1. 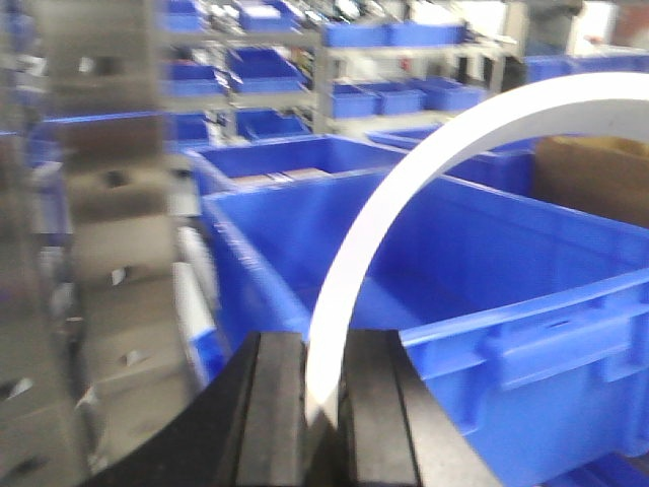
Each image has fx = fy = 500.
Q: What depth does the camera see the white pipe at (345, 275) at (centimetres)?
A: 11.4 centimetres
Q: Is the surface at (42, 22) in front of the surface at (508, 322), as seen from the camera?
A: yes
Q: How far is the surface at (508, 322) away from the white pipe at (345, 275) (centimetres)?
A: 21.4 centimetres
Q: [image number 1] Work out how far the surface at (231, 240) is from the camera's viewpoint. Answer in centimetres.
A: 46.8 centimetres
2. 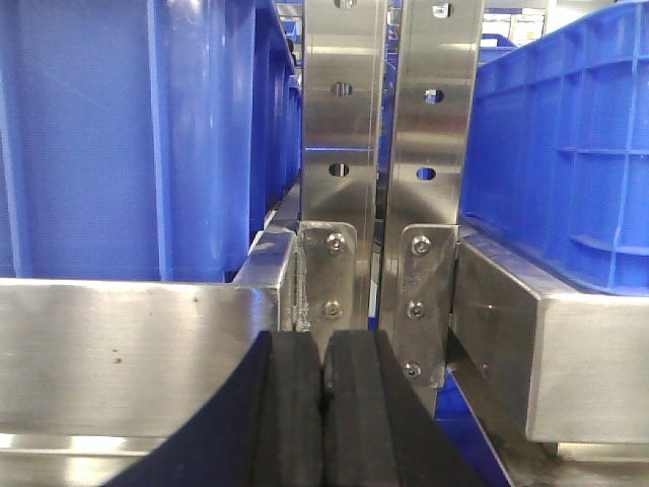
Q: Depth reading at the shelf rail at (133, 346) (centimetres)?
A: 22.1 centimetres
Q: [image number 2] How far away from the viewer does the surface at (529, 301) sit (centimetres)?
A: 23.8 centimetres
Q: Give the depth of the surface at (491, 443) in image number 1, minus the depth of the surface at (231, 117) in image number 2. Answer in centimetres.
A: 10.3 centimetres
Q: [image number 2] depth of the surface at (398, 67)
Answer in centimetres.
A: 30.7 centimetres
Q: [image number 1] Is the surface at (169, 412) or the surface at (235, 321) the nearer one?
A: the surface at (169, 412)
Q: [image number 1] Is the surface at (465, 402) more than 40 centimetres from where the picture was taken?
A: no
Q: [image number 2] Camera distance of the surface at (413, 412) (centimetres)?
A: 8.3 centimetres
